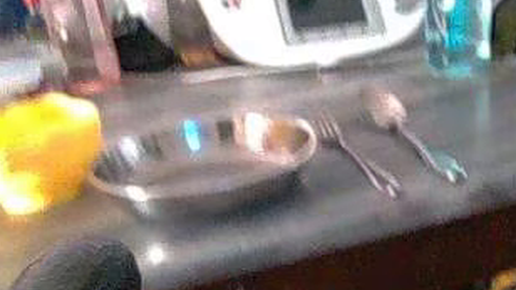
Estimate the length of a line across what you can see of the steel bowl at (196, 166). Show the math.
Real size ≈ 15.1 cm
Opposite edges: (89, 178), (314, 153)
Size in the image = √((314 - 89)² + (178 - 153)²) = 226 px
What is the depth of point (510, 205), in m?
0.49
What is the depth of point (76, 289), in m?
0.08
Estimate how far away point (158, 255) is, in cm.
41.0
